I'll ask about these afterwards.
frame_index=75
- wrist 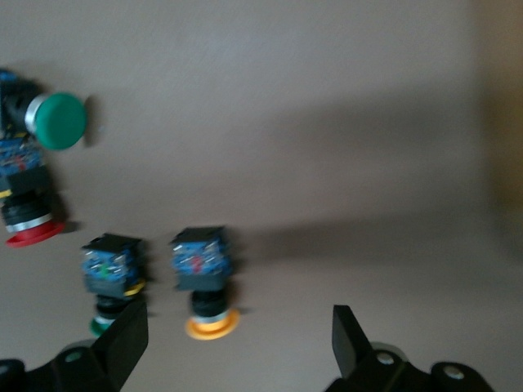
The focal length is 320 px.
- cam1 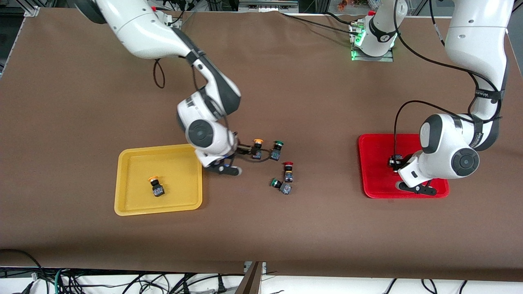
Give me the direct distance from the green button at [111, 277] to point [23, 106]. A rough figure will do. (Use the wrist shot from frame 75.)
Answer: Approx. 13 centimeters
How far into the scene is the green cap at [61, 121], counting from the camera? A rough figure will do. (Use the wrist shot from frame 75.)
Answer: Approx. 20 centimeters
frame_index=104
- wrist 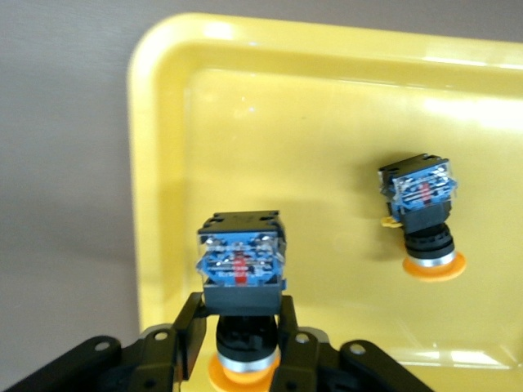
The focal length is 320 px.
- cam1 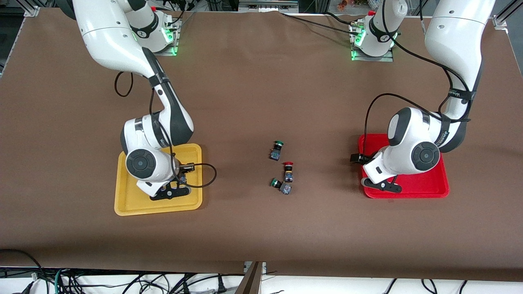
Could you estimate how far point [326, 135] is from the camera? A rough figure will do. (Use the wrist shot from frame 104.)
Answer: Approx. 20 centimeters
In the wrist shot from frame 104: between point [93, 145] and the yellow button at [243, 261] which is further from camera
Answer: Point [93, 145]
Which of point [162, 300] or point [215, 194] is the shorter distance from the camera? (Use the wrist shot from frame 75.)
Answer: Point [215, 194]
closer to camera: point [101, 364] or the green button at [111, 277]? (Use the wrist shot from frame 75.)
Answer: Point [101, 364]
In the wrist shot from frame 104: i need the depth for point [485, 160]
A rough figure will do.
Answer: Approx. 21 centimeters
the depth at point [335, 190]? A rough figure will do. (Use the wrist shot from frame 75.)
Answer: Approx. 21 centimeters
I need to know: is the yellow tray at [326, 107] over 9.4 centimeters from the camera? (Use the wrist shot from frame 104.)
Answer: Yep
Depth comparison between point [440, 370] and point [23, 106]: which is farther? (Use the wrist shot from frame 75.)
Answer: Point [23, 106]
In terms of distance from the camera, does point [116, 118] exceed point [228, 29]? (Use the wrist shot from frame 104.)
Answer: Yep
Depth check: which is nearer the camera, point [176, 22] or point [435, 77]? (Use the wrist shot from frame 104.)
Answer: Point [176, 22]
